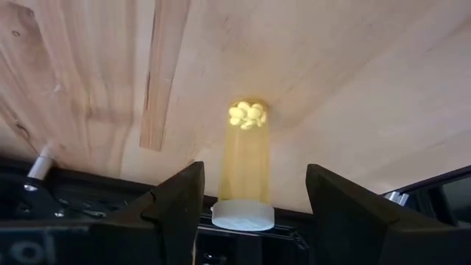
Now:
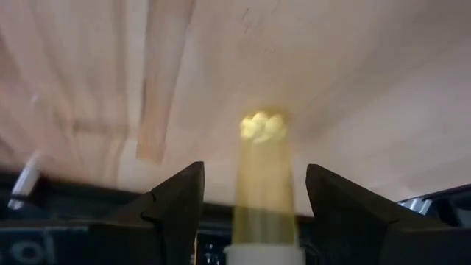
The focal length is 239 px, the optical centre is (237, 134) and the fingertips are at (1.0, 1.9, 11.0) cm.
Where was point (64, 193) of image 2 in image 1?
[72, 181]
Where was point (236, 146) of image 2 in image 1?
[224, 133]
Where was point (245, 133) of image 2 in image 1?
[231, 122]
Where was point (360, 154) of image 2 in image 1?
[333, 144]
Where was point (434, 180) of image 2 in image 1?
[406, 173]
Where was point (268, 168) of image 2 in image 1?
[250, 156]
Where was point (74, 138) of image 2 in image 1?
[86, 126]
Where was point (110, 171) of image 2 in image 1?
[115, 159]
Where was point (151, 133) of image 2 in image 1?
[153, 122]
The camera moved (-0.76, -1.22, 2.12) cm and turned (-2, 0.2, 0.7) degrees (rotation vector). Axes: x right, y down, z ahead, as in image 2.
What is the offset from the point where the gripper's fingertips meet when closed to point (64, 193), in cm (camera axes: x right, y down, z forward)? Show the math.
In image 1: (72, 181)
Lens distortion: small
Without the rotation = (72, 181) rotated by (2, -0.2, -0.7) degrees = (72, 174)
Disparity in y = 174 - 193 = -19 px
Pixels from centre = 174 - 134 = 40 px
Depth = (focal length * move down - pixels from centre * move ahead) / disparity = (239 * (-1.22) - 40 * 2.12) / (-19) = (-291.58 - 84.8) / (-19) = -376.38 / (-19) = 19.8 cm
Right of the camera ≈ -14.5 cm
Down from the camera ≈ 5.0 cm
From the fingertips = (right, down, depth) - fingertips = (-14.5, 5.0, 19.8) - (1.0, 1.9, 11.0) = (-15.5, 3.1, 8.8) cm
If I closed now, would that point be between the fingertips? no
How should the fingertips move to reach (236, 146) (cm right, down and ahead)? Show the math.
In image 1: (224, 133)
Lens distortion: small
Without the rotation = (224, 133) rotated by (2, -0.2, -0.7) degrees = (223, 125)
Disparity in y = 125 - 146 = -21 px
Pixels from centre = 125 - 134 = -9 px
Depth = (focal length * move down - pixels from centre * move ahead) / disparity = (239 * (-1.22) - (-9) * 2.12) / (-21) = (-291.58 - (-19.08)) / (-21) = -272.5 / (-21) = 13.0 cm
Right of the camera = (x - centre x) * depth / focal length = (236 - 237) * 13.0 / 239 = -0.1 cm
Down from the camera = (y - centre y) * depth / focal length = (146 - 134) * 13.0 / 239 = 0.7 cm
From the fingertips = (right, down, depth) - fingertips = (-0.1, 0.7, 13.0) - (1.0, 1.9, 11.0) = (-1.1, -1.2, 2.0) cm
If I closed now, would that point be between the fingertips? no
